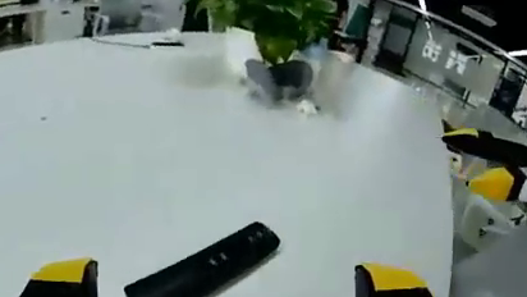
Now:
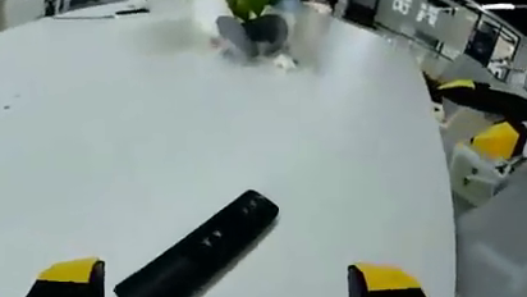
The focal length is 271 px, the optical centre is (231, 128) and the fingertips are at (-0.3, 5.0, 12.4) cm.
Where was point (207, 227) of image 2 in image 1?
[214, 249]
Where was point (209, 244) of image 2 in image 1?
[214, 263]
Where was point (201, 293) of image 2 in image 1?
out of view
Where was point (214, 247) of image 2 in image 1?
[219, 267]
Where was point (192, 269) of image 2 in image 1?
[197, 282]
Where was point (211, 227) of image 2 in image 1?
[218, 249]
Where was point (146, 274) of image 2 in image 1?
[156, 280]
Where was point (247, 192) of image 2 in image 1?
[254, 223]
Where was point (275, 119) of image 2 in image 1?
[291, 160]
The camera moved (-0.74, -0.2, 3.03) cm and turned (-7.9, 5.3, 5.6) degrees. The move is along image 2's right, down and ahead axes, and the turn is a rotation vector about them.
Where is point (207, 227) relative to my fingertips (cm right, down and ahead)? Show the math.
In image 1: (214, 249)
Lens distortion: too large to triangulate
Estimated depth ≈ 20.7 cm
Right of the camera ≈ -1.9 cm
Down from the camera ≈ 7.9 cm
From the fingertips = (right, down, depth) - fingertips = (-1.9, 7.9, 20.7) - (-0.3, 5.0, 12.4) = (-1.6, 2.9, 8.3) cm
Is that point where the fingertips would close? no
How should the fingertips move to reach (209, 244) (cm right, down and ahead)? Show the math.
In image 1: (214, 263)
Lens distortion: too large to triangulate
Estimated depth ≈ 19.2 cm
Right of the camera ≈ -1.7 cm
Down from the camera ≈ 8.8 cm
From the fingertips = (right, down, depth) - fingertips = (-1.7, 8.8, 19.2) - (-0.3, 5.0, 12.4) = (-1.4, 3.8, 6.8) cm
Is that point where the fingertips would close? no
